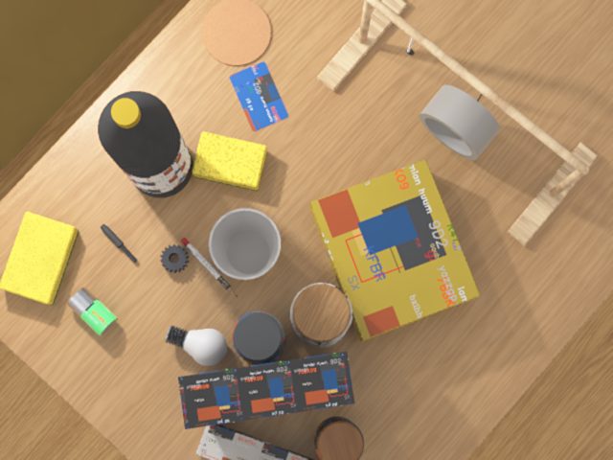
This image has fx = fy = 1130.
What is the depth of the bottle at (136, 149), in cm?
130.5
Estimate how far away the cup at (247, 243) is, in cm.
143.2
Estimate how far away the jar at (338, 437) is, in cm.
136.5
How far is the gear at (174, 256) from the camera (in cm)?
149.3
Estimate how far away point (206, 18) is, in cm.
156.2
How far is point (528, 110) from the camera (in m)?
1.55
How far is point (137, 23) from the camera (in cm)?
217.6
